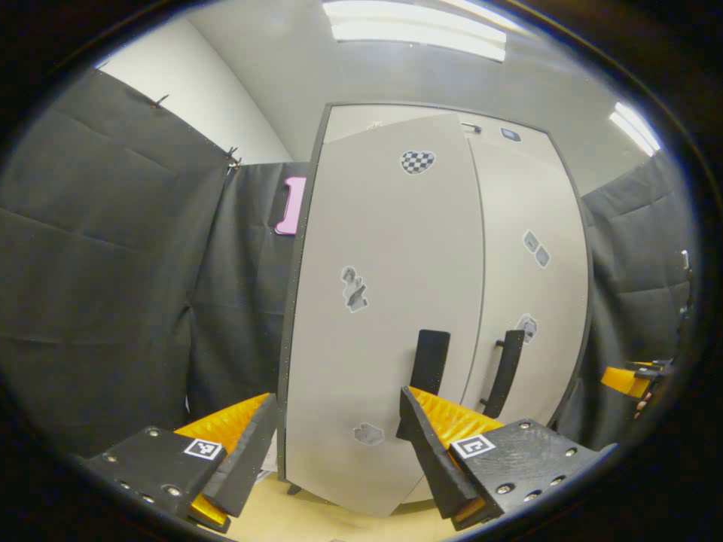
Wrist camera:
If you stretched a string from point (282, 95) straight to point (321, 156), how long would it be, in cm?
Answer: 180.4 cm
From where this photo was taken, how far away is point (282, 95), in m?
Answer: 1.393 m
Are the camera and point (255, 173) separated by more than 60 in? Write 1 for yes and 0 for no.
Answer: 0
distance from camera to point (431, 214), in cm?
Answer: 32.2 cm
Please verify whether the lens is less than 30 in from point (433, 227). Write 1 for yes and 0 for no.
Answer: 1
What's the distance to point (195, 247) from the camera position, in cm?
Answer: 89.6 cm
